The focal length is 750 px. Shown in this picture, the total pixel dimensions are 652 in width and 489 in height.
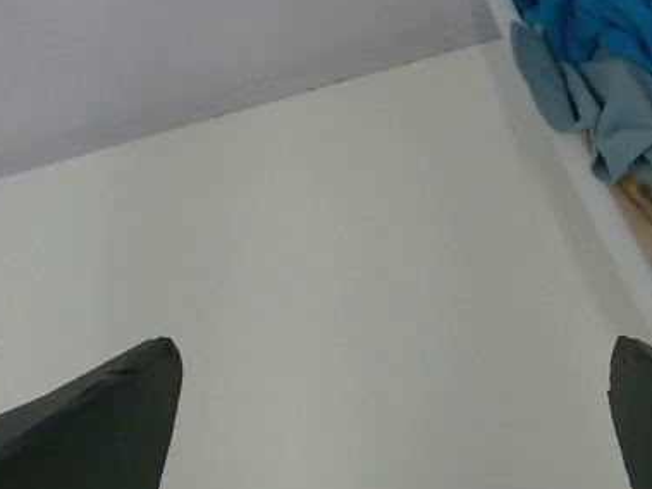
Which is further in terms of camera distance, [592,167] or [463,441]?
[463,441]

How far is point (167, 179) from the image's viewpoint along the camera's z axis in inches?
24.47

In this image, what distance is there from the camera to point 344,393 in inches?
18.04

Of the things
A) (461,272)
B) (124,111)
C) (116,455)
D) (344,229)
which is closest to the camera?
(116,455)

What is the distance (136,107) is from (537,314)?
384 millimetres

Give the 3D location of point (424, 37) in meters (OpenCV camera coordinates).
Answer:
(0.080, -0.166, 0.597)

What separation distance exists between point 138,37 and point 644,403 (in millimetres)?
539

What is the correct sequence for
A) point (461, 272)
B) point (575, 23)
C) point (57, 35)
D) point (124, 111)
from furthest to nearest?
point (124, 111) > point (57, 35) > point (461, 272) > point (575, 23)

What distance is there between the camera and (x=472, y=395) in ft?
1.40

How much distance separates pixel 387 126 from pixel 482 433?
10.08 inches

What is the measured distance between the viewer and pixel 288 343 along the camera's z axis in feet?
1.62

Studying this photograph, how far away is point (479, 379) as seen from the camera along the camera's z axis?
1.416 ft

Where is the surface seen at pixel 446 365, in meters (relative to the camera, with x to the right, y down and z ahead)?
(0.074, 0.074, 0.444)

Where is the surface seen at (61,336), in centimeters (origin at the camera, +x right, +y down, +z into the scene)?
(-19.3, 6.8, 56.5)

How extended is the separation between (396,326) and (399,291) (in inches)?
1.00

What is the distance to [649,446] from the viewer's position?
12.0 centimetres

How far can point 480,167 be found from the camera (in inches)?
20.41

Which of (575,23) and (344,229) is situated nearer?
(575,23)

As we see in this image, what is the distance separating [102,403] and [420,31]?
0.53 metres

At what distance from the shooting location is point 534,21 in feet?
1.41

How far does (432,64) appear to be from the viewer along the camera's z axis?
1.940 ft

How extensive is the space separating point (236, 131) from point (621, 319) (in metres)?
0.35

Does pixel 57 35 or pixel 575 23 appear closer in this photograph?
pixel 575 23
